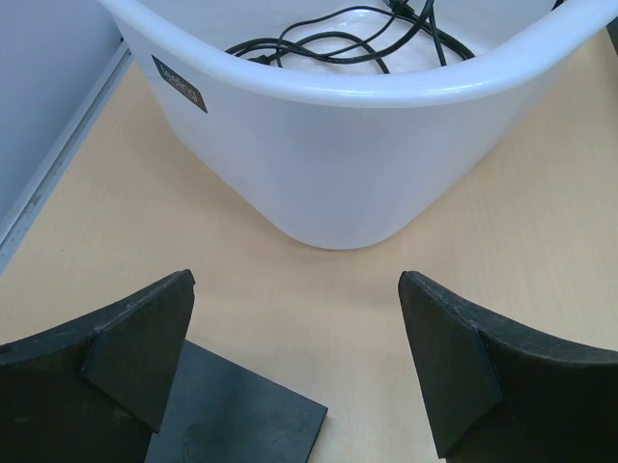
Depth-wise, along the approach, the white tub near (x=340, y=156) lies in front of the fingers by 4.2 cm.
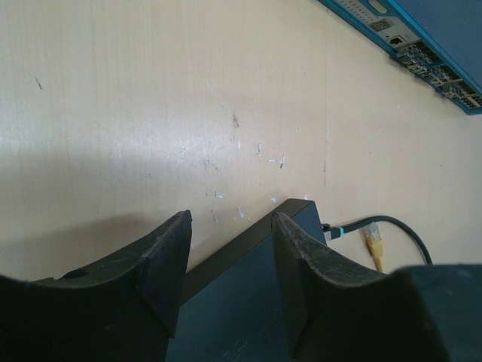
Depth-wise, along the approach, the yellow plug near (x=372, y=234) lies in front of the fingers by 7.2 cm.
